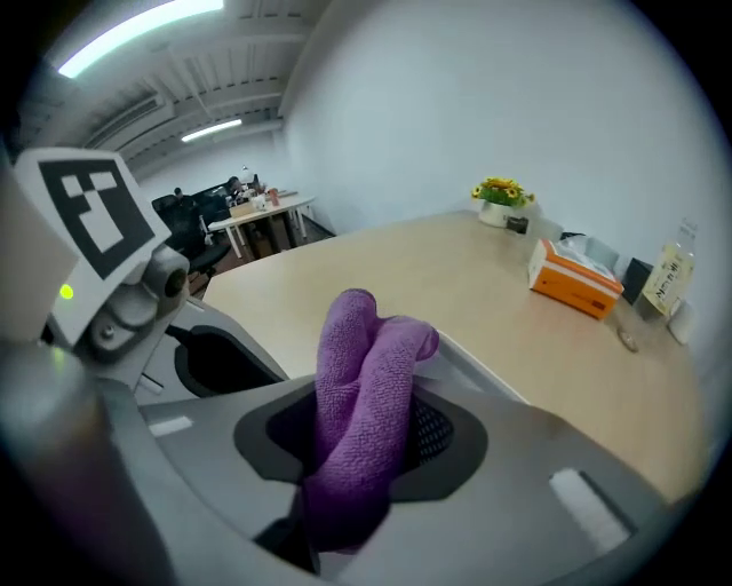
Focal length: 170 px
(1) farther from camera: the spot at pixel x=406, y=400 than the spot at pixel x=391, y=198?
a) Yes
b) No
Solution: b
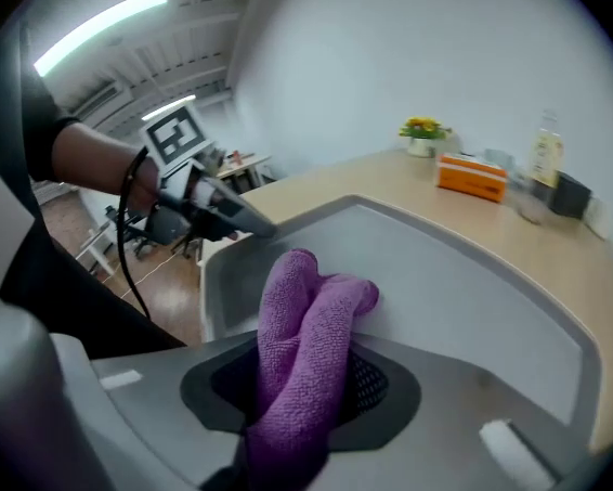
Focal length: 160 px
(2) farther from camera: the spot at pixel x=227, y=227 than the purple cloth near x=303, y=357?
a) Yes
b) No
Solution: a
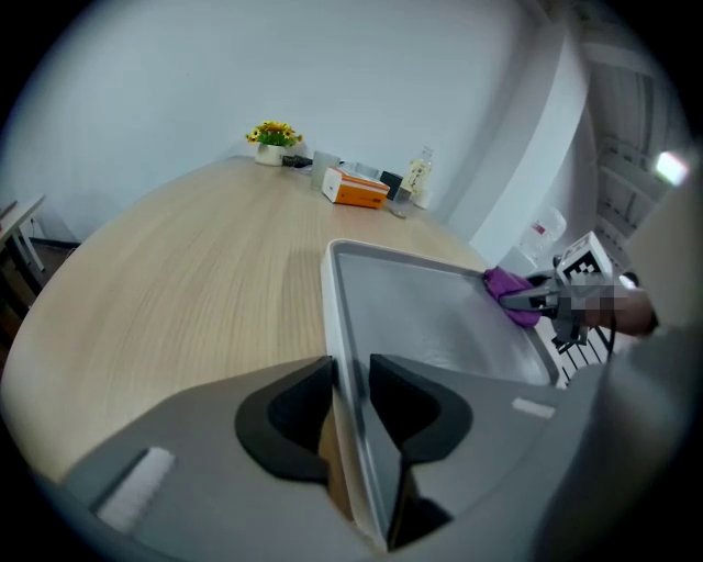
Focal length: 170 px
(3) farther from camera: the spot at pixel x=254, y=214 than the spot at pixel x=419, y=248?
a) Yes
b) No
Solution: b
